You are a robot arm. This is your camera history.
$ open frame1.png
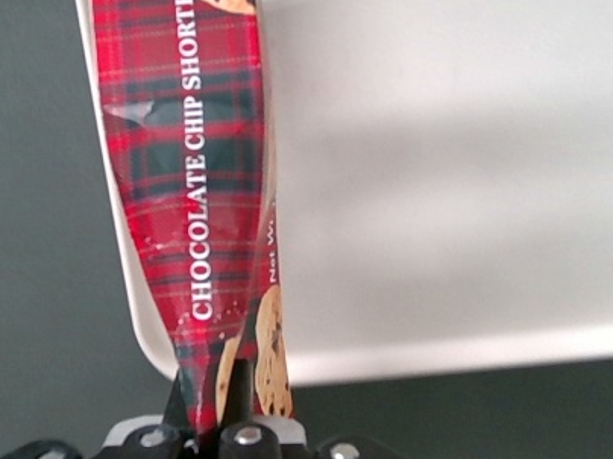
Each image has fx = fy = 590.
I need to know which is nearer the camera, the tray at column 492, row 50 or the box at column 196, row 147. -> box
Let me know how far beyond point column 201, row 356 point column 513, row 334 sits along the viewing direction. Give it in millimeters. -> 143
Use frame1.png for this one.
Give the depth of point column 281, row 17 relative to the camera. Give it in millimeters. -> 232
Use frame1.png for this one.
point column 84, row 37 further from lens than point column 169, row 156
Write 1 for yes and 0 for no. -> 1
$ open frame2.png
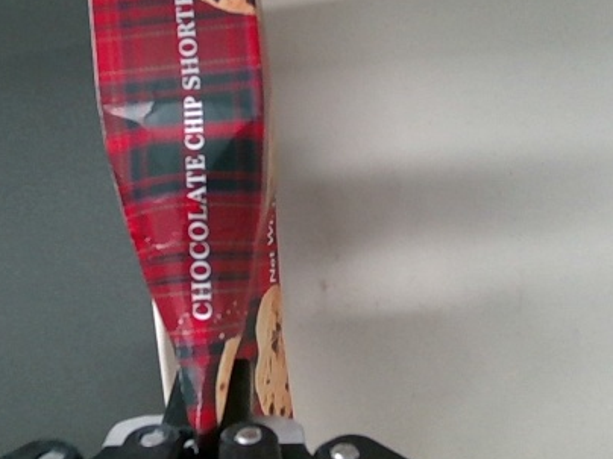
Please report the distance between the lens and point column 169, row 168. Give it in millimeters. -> 120
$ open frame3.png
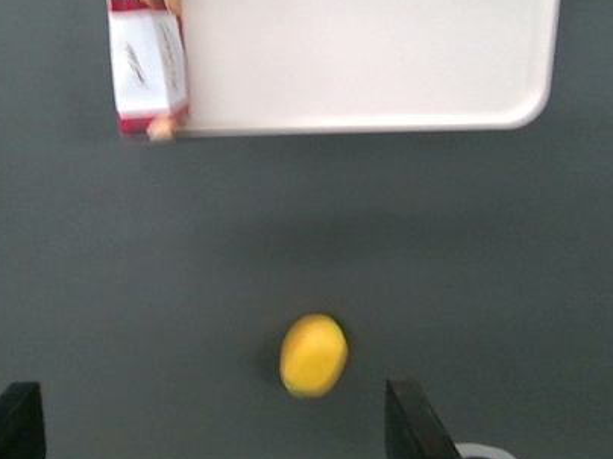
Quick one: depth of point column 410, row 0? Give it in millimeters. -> 491
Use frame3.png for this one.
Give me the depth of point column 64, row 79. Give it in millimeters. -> 484
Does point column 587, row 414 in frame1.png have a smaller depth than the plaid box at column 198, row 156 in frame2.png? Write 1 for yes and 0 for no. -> 0
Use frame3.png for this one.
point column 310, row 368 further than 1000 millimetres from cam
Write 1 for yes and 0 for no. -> 0
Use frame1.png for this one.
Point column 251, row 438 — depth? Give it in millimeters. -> 117
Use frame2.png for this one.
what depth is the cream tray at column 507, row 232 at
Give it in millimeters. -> 242
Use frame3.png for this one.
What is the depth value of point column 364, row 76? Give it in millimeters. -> 508
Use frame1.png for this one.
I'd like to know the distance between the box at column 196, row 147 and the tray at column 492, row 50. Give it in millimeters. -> 163
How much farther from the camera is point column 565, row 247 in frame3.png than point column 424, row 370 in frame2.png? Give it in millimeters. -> 331
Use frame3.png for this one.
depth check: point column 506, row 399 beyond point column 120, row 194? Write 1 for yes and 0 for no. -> 1
